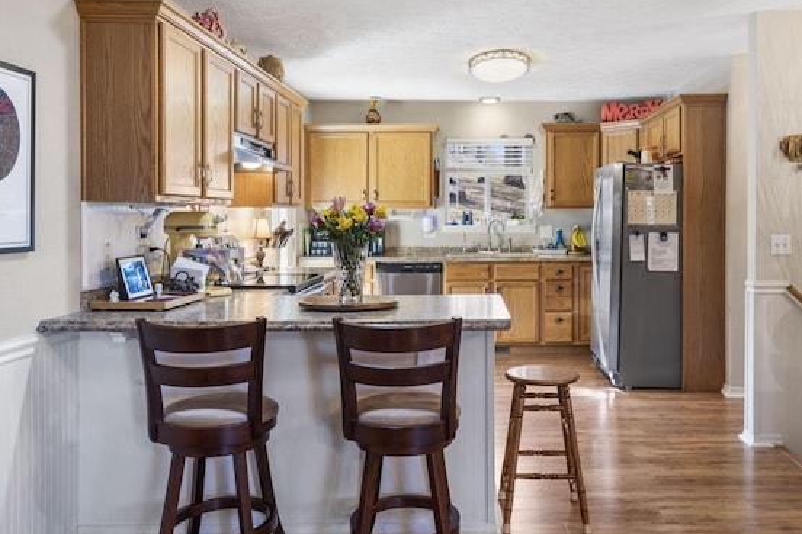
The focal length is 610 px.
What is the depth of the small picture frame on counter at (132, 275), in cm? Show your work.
Edge pixels: (134, 255), (134, 300)
Physical size ≈ 19.4 cm
Apparent size = 300 − 255 = 45 px
Distance from the camera = focal length × physical size / apparent size = 610 × 19.4 / 45 = 263.0 cm
